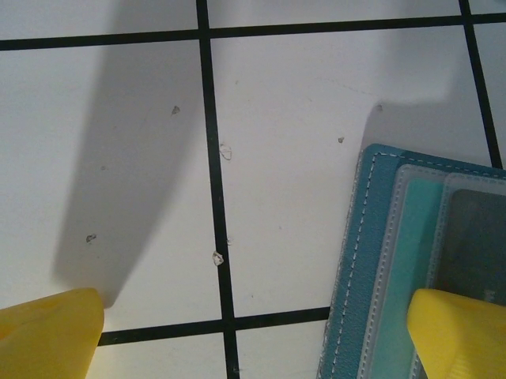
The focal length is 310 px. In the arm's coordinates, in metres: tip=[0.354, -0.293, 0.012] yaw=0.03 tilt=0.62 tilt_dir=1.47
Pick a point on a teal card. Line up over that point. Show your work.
Teal card: at (415, 228)
Spot straight below the gripper: (254, 300)
Offset right in the image ~ 0.054 m
Offset up in the image ~ 0.023 m
Image right, in the arm's axes = (cos(yaw), sin(yaw)) = (cos(0.03), sin(0.03)) = (1.000, 0.030)
Image up, in the arm's axes = (-sin(yaw), cos(yaw)) = (-0.030, 1.000)
Move = offset right * image right + offset up * image up = 0.054 * (1.000, 0.030) + 0.023 * (-0.030, 1.000) = (0.053, 0.025) m
New position = tip + move = (0.354, -0.293) + (0.053, 0.025) = (0.407, -0.268) m
Length of the move = sqrt(0.053**2 + 0.025**2) = 0.059 m
Lined up to begin with (within 0.02 m)? 0.059 >= 0.02, so no
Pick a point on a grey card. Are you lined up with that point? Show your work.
Grey card: at (478, 237)
Spot straight below the gripper: (254, 300)
Offset right in the image ~ 0.075 m
Offset up in the image ~ 0.020 m
Image right, in the arm's axes = (cos(yaw), sin(yaw)) = (cos(0.03), sin(0.03)) = (1.000, 0.030)
Image up, in the arm's axes = (-sin(yaw), cos(yaw)) = (-0.030, 1.000)
Move = offset right * image right + offset up * image up = 0.075 * (1.000, 0.030) + 0.020 * (-0.030, 1.000) = (0.074, 0.022) m
New position = tip + move = (0.354, -0.293) + (0.074, 0.022) = (0.428, -0.271) m
Length of the move = sqrt(0.074**2 + 0.022**2) = 0.077 m
Lined up (within 0.02 m)? 0.077 >= 0.02, so no
